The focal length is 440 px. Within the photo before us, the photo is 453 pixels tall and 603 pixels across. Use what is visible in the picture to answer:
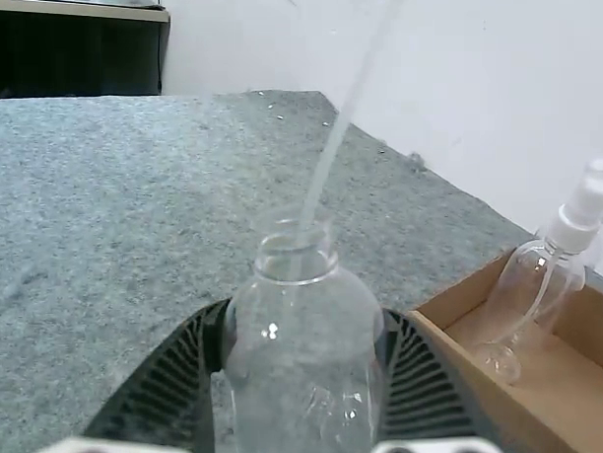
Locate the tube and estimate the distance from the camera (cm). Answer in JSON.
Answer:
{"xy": [331, 156], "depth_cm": 57.0}

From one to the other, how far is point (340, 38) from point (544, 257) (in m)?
0.545

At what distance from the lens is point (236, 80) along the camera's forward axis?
1004 millimetres

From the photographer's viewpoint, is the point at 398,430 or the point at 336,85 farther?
the point at 336,85

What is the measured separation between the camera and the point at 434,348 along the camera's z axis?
10.1 cm

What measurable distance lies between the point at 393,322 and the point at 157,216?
1.021 ft

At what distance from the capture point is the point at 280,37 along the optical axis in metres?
0.845

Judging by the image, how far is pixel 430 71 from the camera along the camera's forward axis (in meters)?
0.599

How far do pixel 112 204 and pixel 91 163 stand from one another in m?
0.076

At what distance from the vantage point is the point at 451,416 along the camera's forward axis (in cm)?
8.2

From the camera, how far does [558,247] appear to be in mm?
282

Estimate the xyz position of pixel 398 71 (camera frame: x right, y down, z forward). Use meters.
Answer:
(0.140, -0.224, 0.639)

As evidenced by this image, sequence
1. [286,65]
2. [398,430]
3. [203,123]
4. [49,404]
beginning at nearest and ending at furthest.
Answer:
[398,430] < [49,404] < [203,123] < [286,65]

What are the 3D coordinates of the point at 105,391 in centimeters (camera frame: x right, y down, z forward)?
(-10.8, 9.1, 25.1)

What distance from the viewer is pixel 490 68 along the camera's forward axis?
1.751ft

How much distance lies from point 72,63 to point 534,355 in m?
1.304

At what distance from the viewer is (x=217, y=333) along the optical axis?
4.61 inches

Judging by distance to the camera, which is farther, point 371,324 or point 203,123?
point 203,123
